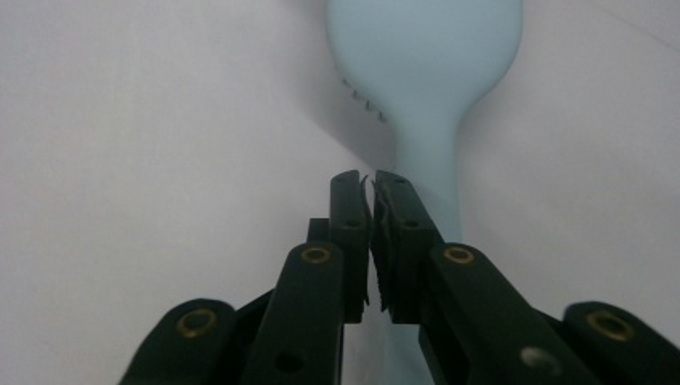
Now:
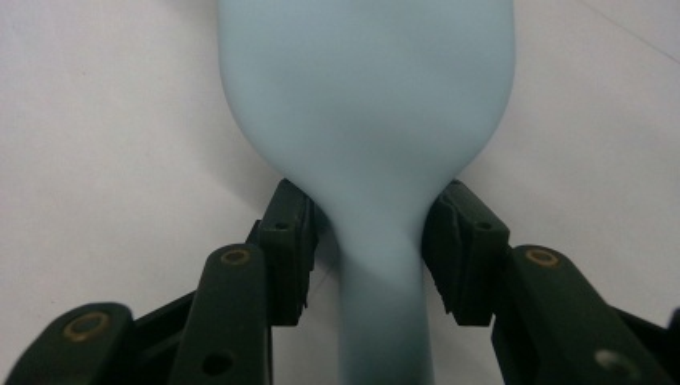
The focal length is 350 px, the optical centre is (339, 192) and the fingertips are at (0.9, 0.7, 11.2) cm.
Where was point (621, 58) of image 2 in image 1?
[619, 38]
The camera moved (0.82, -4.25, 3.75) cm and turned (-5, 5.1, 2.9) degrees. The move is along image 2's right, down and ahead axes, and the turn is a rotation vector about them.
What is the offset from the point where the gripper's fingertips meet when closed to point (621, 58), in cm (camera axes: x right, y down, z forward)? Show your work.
Match in image 1: (619, 38)
Lens distortion: small
Corrected for the turn = (619, 38) rotated by (5, -5.1, -2.9) degrees = (573, -2)
Shift in y = -2 - 58 = -60 px
Pixels from centre = -2 - 192 = -194 px
Depth = (focal length × move down - pixels from centre × move ahead) / shift = (350 × (-4.25) - (-194) × 3.75) / (-60) = (-1487.5 - (-727.5)) / (-60) = -760 / (-60) = 12.7 cm
Right of the camera = (x - centre x) × depth / focal length = (621 - 339) × 12.7 / 350 = 10.2 cm
Down from the camera = (y - centre y) × depth / focal length = (58 - 192) × 12.7 / 350 = -4.9 cm
Offset = (right, down, depth) - fingertips = (10.2, -4.9, 12.7) - (0.9, 0.7, 11.2) = (9.3, -5.6, 1.5) cm
Would the fingertips close on that exact spot? no
